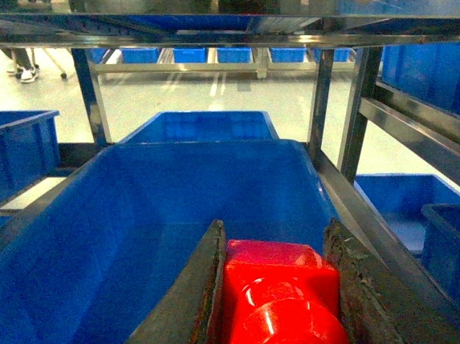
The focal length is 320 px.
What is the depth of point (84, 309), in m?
0.426
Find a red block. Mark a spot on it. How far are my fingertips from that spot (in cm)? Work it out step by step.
Where the fingertips would meet: pixel (275, 232), depth ≈ 10.1 cm
Red block: pixel (280, 293), depth ≈ 7.5 cm
Ahead = object depth − fingertip depth = 7.5 − 10.1 = -2.6 cm
Right of the fingertips ≈ -0.1 cm
Down from the fingertips ≈ 0.8 cm
Total distance = √(ahead² + right² + down²) = √((-2.6)² + (-0.1)² + 0.8²) = 2.7 cm
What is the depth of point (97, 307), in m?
0.440
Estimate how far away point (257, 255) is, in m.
0.087
